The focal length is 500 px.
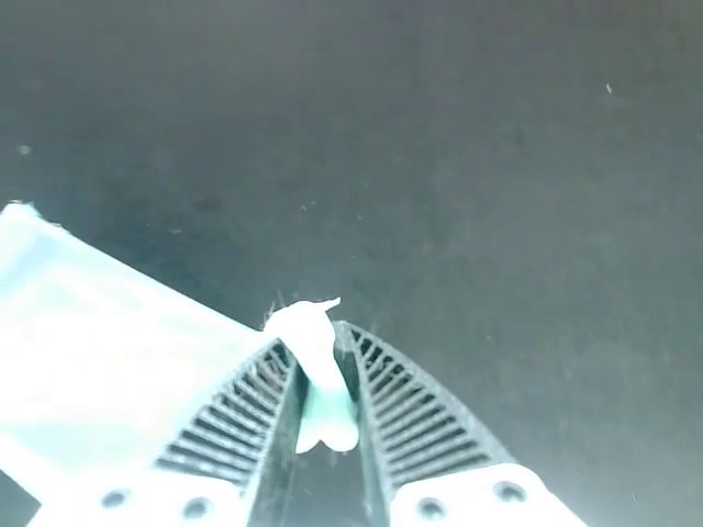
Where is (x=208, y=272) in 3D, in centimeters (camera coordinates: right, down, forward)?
(-9.8, 1.1, 35.0)

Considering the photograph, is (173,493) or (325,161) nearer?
(173,493)

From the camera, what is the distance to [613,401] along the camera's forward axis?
0.321 metres

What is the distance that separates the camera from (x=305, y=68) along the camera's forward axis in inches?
15.98

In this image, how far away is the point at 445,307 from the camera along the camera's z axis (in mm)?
342

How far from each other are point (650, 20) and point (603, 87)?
88mm

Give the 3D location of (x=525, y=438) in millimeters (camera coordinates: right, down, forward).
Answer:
(111, 113, 313)

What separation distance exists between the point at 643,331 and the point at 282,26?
360 mm

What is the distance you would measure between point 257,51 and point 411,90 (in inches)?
5.16

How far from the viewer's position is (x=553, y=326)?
1.108 feet

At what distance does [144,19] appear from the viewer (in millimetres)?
422

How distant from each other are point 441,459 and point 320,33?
0.401m

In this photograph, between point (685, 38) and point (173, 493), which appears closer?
point (173, 493)

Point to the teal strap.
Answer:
(313, 384)

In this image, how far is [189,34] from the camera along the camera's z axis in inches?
16.42

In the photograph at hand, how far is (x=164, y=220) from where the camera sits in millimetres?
362

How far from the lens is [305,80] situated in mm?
402
